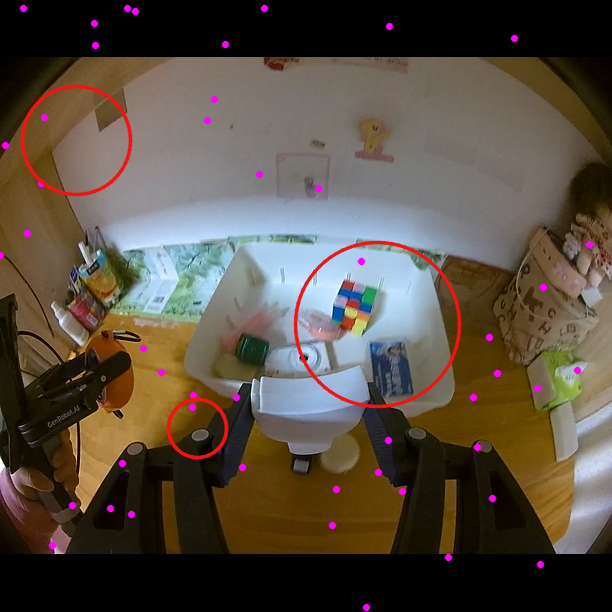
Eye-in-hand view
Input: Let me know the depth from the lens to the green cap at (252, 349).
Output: 12.0 inches
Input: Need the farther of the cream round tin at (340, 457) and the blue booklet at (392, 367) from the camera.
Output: The blue booklet
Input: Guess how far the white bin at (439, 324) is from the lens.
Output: 10.7 inches
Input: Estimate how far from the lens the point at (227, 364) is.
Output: 12.6 inches
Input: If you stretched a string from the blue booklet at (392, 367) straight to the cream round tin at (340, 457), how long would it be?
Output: 5.2 inches
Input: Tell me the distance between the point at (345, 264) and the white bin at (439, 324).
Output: 7.2 inches
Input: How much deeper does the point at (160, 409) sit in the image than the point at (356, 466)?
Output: 1.7 inches
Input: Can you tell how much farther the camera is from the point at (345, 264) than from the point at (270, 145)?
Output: 5.7 inches
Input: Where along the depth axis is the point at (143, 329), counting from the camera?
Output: 15.2 inches
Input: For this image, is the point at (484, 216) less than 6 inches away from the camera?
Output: Nope
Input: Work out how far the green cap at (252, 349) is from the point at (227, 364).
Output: 2.0 inches
